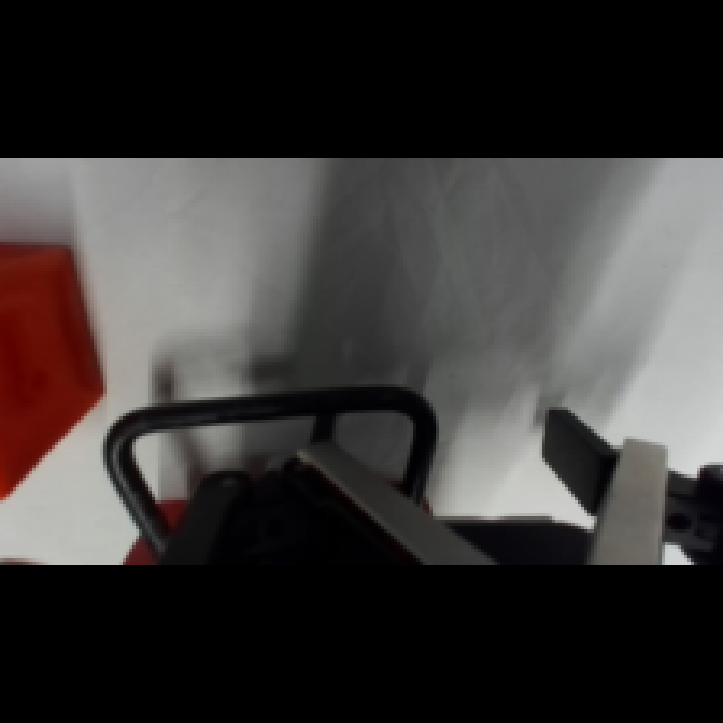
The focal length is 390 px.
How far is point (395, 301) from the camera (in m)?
0.141
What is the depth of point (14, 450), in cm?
10.4
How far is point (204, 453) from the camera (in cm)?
16.1
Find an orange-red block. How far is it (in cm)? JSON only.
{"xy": [50, 379], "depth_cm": 11.8}
